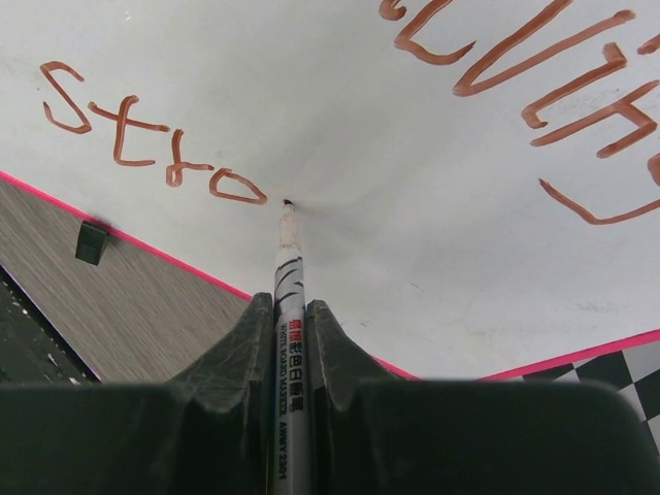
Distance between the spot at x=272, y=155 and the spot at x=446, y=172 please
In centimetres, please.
6.2cm
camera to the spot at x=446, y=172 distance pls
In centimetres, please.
15.1cm
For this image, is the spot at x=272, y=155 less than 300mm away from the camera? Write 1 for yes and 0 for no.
1
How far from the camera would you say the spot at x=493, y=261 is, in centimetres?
18.0cm
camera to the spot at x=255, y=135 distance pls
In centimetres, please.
15.9cm
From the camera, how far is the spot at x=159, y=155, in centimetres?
18.0cm
